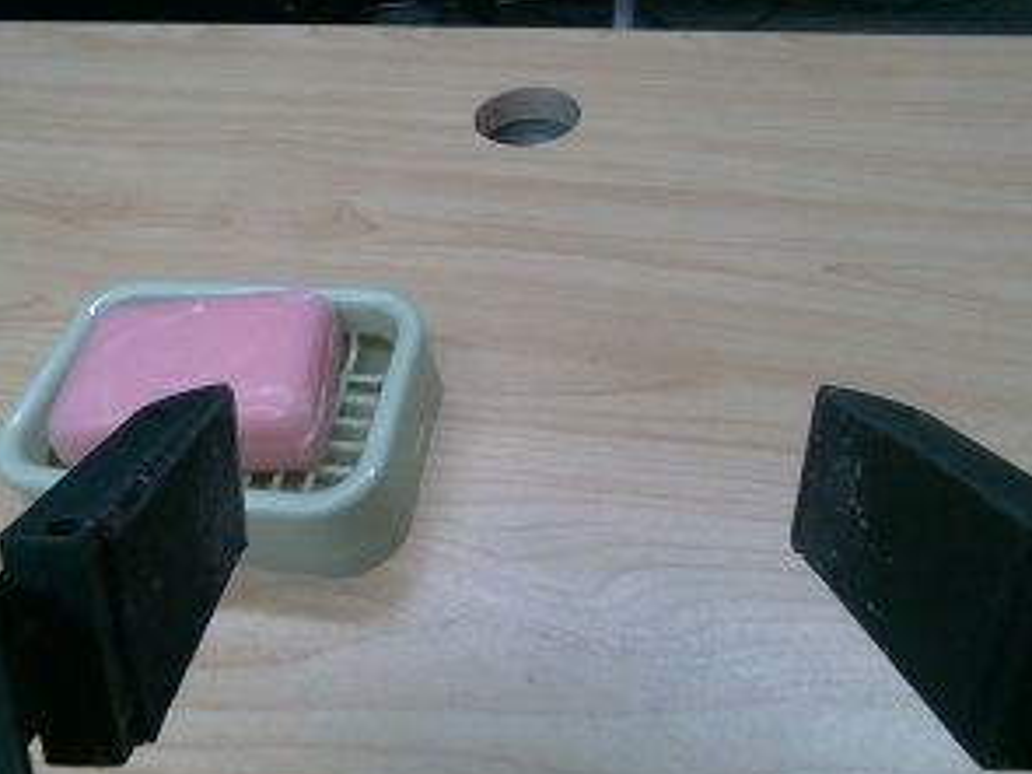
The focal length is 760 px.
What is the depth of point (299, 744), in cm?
19.1
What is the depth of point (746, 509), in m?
0.218
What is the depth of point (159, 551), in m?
0.075
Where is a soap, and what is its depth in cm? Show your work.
Location: (253, 341)
Edges: (64, 381), (337, 381)
Apparent size = 337 - 64 = 273 px
Actual size ~ 7.9 cm
Depth = focal length * actual size / apparent size = 760 * 7.9 / 273 = 22.0 cm
